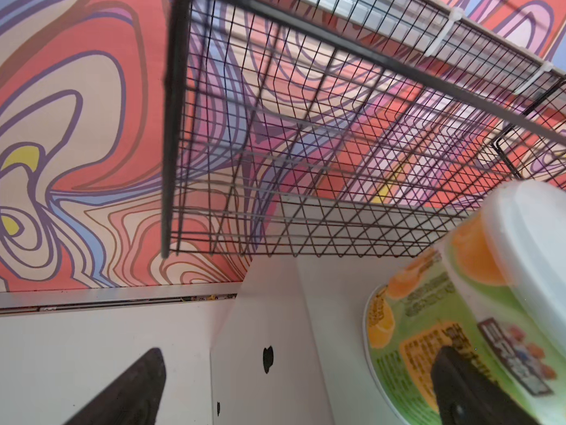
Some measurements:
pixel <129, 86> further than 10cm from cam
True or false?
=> true
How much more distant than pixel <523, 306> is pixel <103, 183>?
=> 25cm
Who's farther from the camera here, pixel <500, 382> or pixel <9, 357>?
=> pixel <9, 357>
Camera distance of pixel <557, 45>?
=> 30cm
